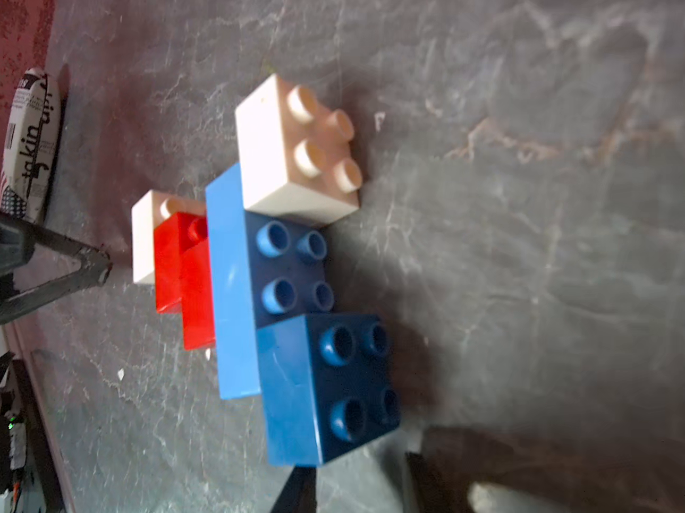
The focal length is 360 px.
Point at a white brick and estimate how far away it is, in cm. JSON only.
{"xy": [291, 149], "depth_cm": 9.8}
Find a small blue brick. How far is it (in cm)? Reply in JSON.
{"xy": [324, 387], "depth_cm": 8.5}
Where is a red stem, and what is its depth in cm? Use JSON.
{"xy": [181, 272], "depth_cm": 12.7}
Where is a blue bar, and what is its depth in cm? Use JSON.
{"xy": [230, 282], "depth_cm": 10.5}
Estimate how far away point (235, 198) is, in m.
0.108
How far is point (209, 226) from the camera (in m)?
0.115
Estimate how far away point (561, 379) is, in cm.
7.9
